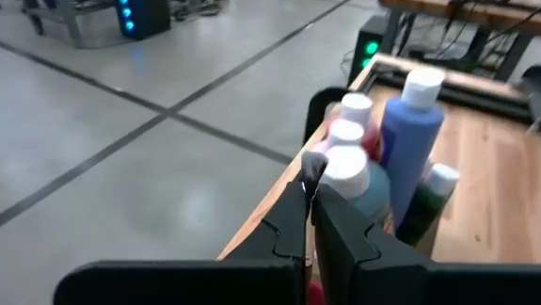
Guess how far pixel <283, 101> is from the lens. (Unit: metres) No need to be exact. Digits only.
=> 2.30
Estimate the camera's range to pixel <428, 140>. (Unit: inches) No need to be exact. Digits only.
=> 10
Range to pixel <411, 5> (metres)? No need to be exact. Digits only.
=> 1.44
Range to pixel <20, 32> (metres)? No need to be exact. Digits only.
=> 3.08
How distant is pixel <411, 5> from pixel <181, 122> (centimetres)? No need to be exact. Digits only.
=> 150
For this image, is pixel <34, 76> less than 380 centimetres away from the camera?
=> Yes.
